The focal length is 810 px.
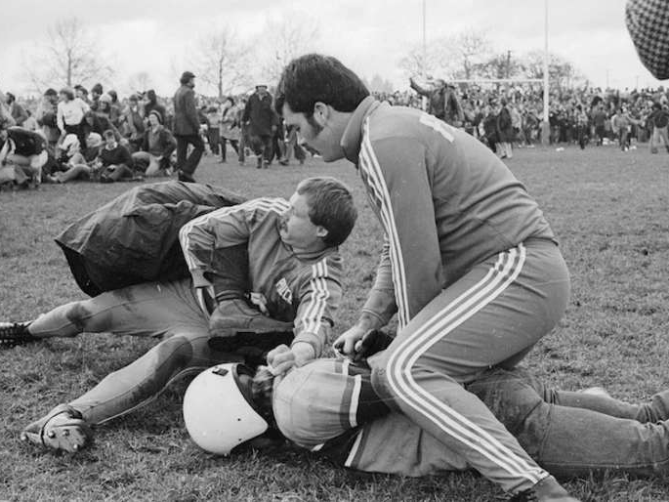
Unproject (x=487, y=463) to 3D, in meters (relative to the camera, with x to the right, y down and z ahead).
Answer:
(0.48, 0.67, 2.54)

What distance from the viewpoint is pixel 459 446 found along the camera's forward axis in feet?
8.55

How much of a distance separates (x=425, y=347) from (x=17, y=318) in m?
3.62

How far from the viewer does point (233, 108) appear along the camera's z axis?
23.0 meters

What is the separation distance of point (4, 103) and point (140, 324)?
12543 mm

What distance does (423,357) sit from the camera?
2.69m

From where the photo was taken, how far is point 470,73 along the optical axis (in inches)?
1713

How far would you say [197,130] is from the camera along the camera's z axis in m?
15.2

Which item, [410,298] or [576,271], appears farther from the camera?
[576,271]

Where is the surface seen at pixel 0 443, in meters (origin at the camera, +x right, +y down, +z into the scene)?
(-1.35, 0.78, 3.31)

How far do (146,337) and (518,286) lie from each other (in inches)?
95.0

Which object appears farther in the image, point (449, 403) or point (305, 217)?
point (305, 217)

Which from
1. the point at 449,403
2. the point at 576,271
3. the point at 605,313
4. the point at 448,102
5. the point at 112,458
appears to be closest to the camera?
the point at 449,403

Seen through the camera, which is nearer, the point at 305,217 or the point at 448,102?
the point at 305,217

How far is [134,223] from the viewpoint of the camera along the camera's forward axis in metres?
3.93

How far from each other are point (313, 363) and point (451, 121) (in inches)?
683

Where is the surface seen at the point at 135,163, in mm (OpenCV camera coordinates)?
(-3844, -1687, 15757)

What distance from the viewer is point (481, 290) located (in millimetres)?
2759

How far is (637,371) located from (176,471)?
7.70 ft

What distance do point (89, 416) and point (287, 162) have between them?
1596cm

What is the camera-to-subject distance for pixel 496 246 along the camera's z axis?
9.33ft

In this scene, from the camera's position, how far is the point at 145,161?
16052 mm

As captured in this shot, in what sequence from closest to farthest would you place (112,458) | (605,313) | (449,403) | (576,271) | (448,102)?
(449,403), (112,458), (605,313), (576,271), (448,102)
